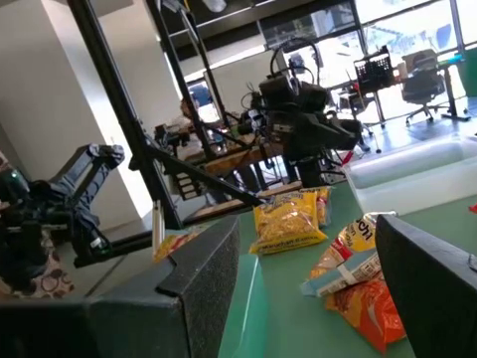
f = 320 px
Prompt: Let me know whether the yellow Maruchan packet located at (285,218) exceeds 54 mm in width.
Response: yes

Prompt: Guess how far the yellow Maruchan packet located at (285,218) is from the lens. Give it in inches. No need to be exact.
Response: 21 in

